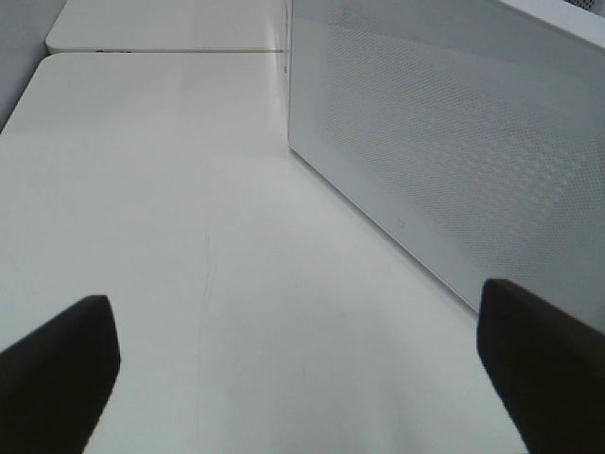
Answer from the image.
> How far does the camera sit from point [108, 386]?
around 4.5in
> What's the as-the-crow-flies distance from point [489, 14] to point [115, 341]?
around 10.6in
> Which of point [489, 14] and point [376, 381] is the camera farther from?
point [376, 381]
> How far back from the lens is point [150, 333]?
around 15.4in
> How far from the camera would you say point [140, 71] is?
around 25.8in
> How far does point [115, 341] lie from the point of view of this shot?
around 4.8in
> Say whether point [177, 331] is located less than 7in from the camera that shot this.
no
